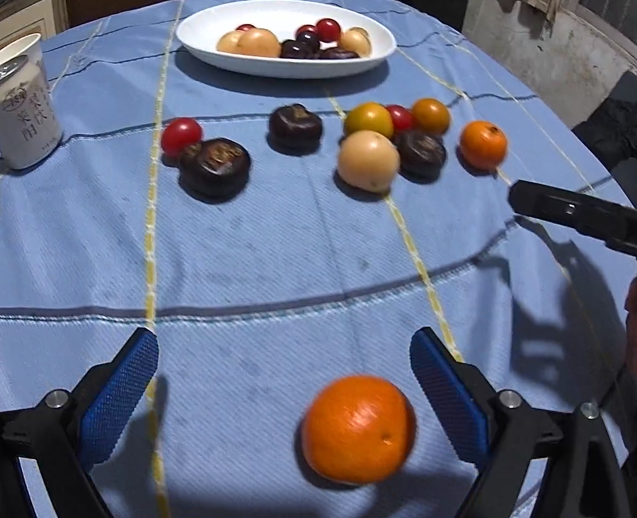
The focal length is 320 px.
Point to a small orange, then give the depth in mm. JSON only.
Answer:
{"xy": [483, 145], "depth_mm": 231}

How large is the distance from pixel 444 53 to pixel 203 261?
0.404 meters

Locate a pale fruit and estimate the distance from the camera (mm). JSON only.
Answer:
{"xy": [367, 159], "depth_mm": 194}

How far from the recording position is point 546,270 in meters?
0.207

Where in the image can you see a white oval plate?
(193, 36)

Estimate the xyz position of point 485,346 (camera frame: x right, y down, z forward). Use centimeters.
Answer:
(9.8, 5.1, 16.7)

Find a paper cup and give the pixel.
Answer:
(17, 52)

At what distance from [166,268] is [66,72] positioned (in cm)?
36.3

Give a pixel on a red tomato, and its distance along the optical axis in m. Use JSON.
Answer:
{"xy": [180, 136], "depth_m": 0.193}

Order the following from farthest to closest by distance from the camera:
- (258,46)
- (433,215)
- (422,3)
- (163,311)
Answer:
(422,3) > (258,46) > (433,215) > (163,311)

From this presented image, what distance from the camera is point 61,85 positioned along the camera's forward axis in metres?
0.256

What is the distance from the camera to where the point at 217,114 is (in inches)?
9.51

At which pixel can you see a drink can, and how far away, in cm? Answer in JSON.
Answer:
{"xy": [20, 118], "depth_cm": 15.1}

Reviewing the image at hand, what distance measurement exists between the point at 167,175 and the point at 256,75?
0.158 metres

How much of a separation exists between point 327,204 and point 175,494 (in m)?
0.187

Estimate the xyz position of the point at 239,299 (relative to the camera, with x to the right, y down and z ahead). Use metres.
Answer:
(-0.041, 0.021, 0.165)

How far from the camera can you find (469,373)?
8.5 centimetres

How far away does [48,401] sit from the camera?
2.20 inches

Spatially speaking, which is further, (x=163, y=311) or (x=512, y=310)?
(x=512, y=310)

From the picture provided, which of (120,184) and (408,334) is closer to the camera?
(408,334)

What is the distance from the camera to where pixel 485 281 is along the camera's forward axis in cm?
19.1

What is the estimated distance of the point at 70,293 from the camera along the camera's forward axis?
0.146m

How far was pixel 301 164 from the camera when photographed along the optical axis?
223 mm
